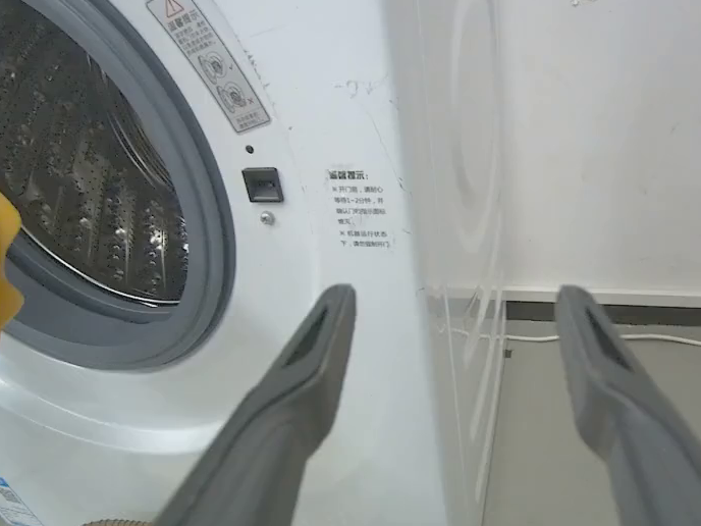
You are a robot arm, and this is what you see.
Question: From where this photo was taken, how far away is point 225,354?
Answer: approx. 41.7cm

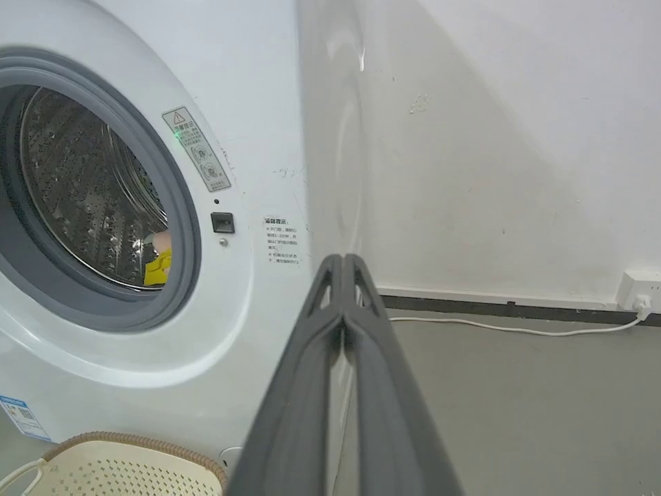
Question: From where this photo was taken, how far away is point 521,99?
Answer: approx. 68.7cm

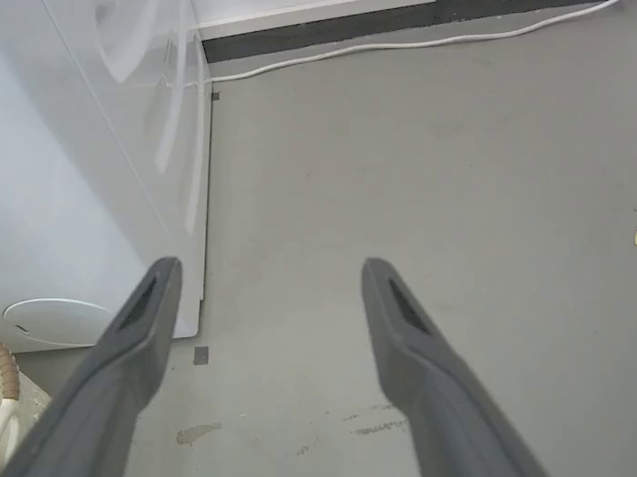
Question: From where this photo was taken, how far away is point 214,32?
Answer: approx. 72.9cm

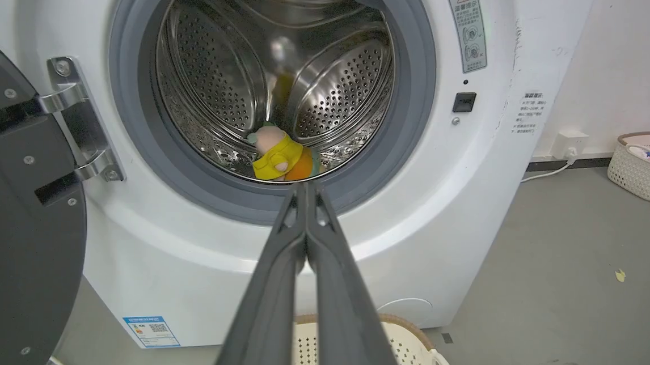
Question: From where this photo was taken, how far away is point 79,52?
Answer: approx. 24.5cm

